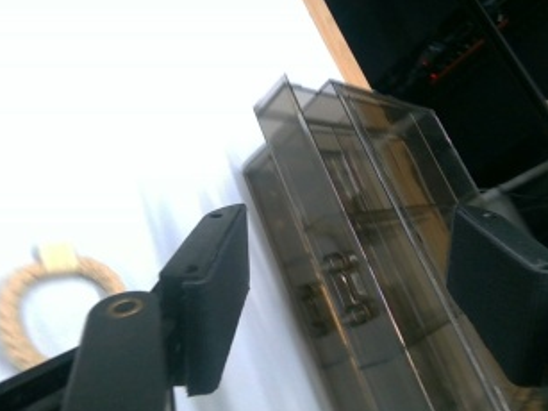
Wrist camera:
Which is more close to camera, the small drawer handle seen at (x=343, y=283) or the spot at (x=304, y=41)?
=> the small drawer handle seen at (x=343, y=283)
So how far away from us is the spot at (x=113, y=165) in this picture? Measure in inches. No need to be exact.
=> 9 in
How far from the small drawer handle seen at (x=343, y=283) is the spot at (x=24, y=293)? Measure in inches. No need to be exact.
=> 6 in
What depth does the camera see the spot at (x=24, y=293) at? Measure in inches. No need to be exact.
=> 7 in
what is distance of the spot at (x=131, y=206) to the camera
Measure in inches. No need to be exact.
=> 9 in
The spot at (x=254, y=245) is how far from the camera? Measure in inches. No need to be exact.
=> 11 in
What's the straight distance from the spot at (x=31, y=16) over to the spot at (x=113, y=165)? Measure in inches. No need to be exact.
=> 4 in
